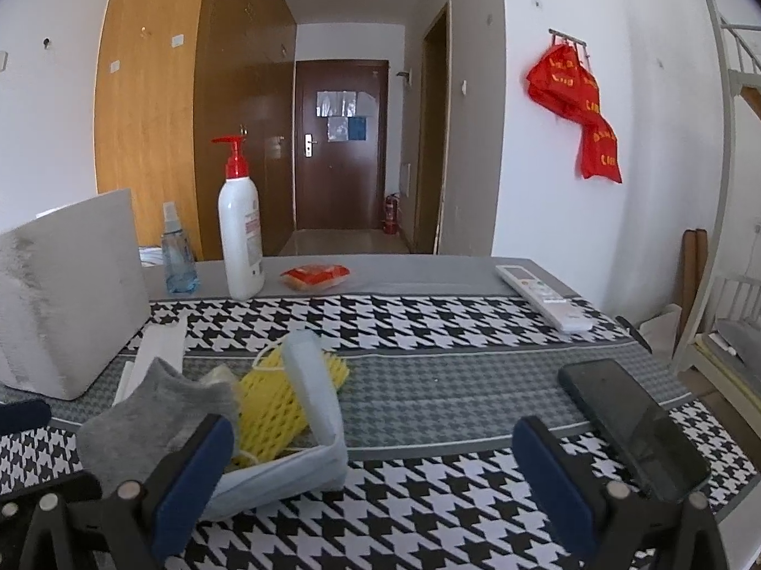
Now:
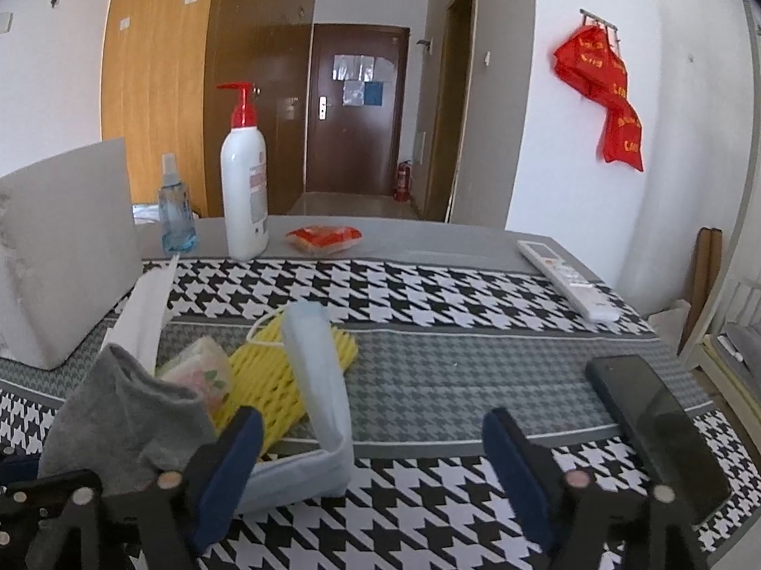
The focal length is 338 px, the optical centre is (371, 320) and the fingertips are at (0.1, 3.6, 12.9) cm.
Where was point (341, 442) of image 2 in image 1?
[335, 438]
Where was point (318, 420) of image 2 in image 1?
[315, 424]
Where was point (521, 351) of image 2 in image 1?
[497, 365]
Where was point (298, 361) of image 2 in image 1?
[298, 381]
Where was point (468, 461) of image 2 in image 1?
[448, 459]
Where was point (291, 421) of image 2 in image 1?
[294, 433]
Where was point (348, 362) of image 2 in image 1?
[340, 383]
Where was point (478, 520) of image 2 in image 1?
[459, 507]
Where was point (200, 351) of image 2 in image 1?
[218, 376]
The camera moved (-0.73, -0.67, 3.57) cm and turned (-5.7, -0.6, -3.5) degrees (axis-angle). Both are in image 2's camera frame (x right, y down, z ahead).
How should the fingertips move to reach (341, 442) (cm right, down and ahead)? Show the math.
Same point in image 1: (335, 438)
Lens distortion: small
Corrected for the turn = (335, 438) rotated by (5.7, 0.6, 3.5) degrees = (334, 399)
Parallax in y = 399 - 442 = -43 px
Pixels from centre = 399 - 320 = 79 px
Depth = (focal length · move down - pixels from centre · move ahead) / parallax = (338 · (-0.67) - 79 · 3.57) / (-43) = (-226.46 - 282.03) / (-43) = -508.49 / (-43) = 11.8 cm
Right of the camera ≈ -1.1 cm
Down from the camera ≈ 4.5 cm
From the fingertips = (right, down, depth) - fingertips = (-1.1, 4.5, 11.8) - (0.1, 3.6, 12.9) = (-1.2, 0.9, -1.1) cm
Between the fingers? yes
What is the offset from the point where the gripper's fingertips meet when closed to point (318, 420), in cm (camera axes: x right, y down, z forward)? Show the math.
Same point in image 1: (315, 424)
Lens distortion: small
Corrected for the turn = (315, 424) rotated by (5.7, 0.6, 3.5) degrees = (315, 385)
Parallax in y = 385 - 420 = -35 px
Pixels from centre = 385 - 320 = 65 px
Depth = (focal length · move down - pixels from centre · move ahead) / parallax = (338 · (-0.67) - 65 · 3.57) / (-35) = (-226.46 - 232.05) / (-35) = -458.51 / (-35) = 13.1 cm
Right of the camera = (x - centre x) · depth / focal length = (318 - 371) · 13.1 / 338 = -2.1 cm
Down from the camera = (y - centre y) · depth / focal length = (420 - 320) · 13.1 / 338 = 3.9 cm
From the fingertips = (right, down, depth) - fingertips = (-2.1, 3.9, 13.1) - (0.1, 3.6, 12.9) = (-2.2, 0.3, 0.2) cm
Between the fingers? maybe
